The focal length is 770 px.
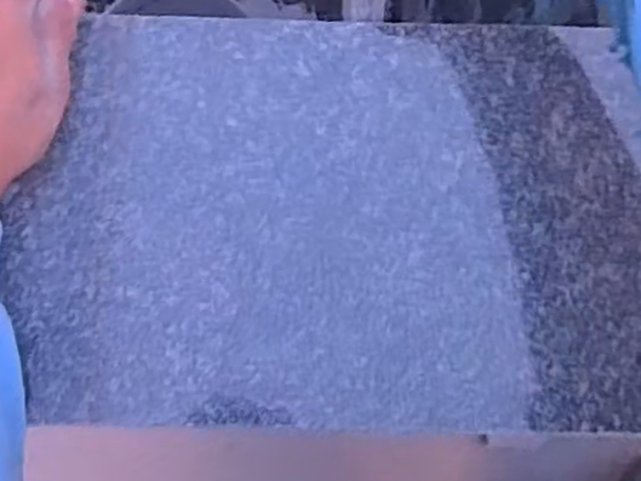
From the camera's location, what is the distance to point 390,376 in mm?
388

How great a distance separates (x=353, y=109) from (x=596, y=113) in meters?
0.133

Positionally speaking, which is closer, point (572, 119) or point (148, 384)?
point (148, 384)

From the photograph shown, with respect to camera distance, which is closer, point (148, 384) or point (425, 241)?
point (148, 384)

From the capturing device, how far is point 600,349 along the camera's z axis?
40.7 centimetres

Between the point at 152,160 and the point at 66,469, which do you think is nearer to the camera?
the point at 152,160

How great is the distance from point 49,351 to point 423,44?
25.7 cm

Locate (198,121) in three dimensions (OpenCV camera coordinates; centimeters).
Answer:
(-6.5, -6.3, 40.6)

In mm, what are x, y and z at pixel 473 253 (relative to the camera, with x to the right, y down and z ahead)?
(77, 7, 409)

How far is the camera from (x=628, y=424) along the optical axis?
0.398 meters

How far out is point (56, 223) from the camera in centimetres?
38.2

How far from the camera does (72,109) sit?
1.298 feet

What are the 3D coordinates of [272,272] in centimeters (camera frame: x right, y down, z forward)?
(-2.5, 1.6, 39.2)

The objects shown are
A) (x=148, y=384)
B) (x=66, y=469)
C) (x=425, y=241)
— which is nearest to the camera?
(x=148, y=384)

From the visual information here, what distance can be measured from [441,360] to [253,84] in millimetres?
174

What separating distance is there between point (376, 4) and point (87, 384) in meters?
0.257

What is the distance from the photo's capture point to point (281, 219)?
0.399 meters

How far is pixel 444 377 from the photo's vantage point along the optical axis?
0.392 meters

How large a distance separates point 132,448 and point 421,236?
1.642ft

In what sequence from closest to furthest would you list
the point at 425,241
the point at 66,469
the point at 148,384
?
1. the point at 148,384
2. the point at 425,241
3. the point at 66,469

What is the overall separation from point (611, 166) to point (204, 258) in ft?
0.727

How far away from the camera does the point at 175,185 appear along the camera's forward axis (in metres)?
0.396

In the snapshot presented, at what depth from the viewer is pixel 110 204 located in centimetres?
38.9
